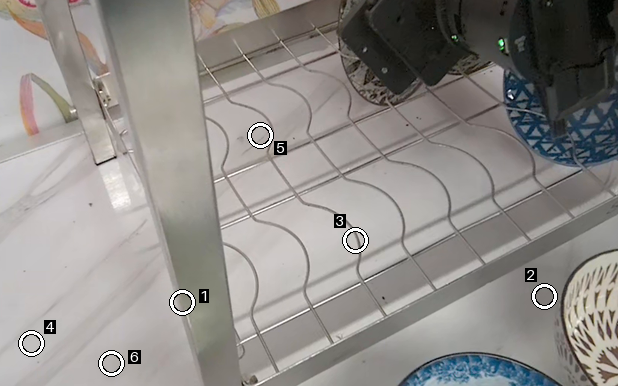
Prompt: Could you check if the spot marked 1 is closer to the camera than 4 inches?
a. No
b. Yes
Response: a

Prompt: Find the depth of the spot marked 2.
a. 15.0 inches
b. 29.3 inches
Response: a

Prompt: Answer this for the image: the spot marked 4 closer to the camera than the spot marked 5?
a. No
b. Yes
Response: b

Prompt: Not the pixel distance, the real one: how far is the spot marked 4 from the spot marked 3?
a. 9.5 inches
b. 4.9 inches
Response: a

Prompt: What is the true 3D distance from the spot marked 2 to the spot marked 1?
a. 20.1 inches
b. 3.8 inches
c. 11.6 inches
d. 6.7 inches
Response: c

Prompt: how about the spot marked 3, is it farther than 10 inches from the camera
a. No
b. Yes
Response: b

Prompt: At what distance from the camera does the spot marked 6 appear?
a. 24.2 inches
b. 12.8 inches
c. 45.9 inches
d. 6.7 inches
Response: b

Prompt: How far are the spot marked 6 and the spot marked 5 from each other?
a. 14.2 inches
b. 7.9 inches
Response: b

